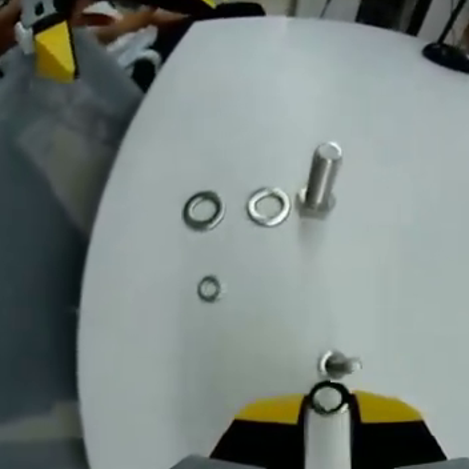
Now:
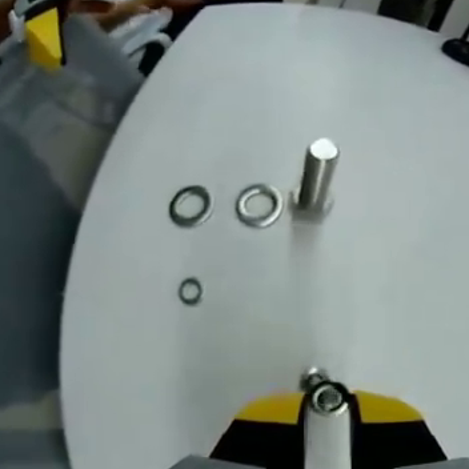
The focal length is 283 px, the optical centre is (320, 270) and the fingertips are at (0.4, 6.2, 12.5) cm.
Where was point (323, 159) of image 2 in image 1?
[329, 159]
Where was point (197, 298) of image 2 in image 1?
[215, 296]
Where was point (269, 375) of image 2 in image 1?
[279, 373]
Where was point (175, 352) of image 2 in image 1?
[194, 349]
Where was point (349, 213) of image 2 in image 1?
[351, 212]
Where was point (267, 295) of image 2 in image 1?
[280, 290]
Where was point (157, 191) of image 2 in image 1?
[169, 197]
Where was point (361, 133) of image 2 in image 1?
[355, 137]
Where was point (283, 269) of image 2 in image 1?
[292, 268]
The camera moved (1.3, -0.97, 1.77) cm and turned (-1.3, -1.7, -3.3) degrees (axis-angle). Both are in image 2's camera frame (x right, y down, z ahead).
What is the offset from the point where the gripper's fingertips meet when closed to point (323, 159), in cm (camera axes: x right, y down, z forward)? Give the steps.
In image 1: (329, 159)
Lens distortion: small
Corrected for the turn = (329, 159) rotated by (1.3, 1.7, 3.3) degrees = (344, 152)
Shift in x = 344 - 323 = 21 px
Pixels from centre = 344 - 320 = 24 px
Depth = (focal length × move right - pixels from centre × move ahead) / shift = (283 × 1.3 - 24 × 1.77) / 21 = (367.9 - 42.48) / 21 = 325.42 / 21 = 15.5 cm
Right of the camera ≈ 0.1 cm
Down from the camera ≈ -6.4 cm
Offset = (right, down, depth) - fingertips = (0.1, -6.4, 15.5) - (0.4, 6.2, 12.5) = (-0.3, -12.6, 3.0) cm
Between the fingers? no
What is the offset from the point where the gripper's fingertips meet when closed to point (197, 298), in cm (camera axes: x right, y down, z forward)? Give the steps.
In image 1: (215, 296)
Lens distortion: too large to triangulate
Depth by eye ≈ 18.1 cm
Right of the camera ≈ -8.5 cm
Down from the camera ≈ 2.0 cm
Offset = (right, down, depth) - fingertips = (-8.5, 2.0, 18.1) - (0.4, 6.2, 12.5) = (-8.9, -4.2, 5.6) cm
Between the fingers? no
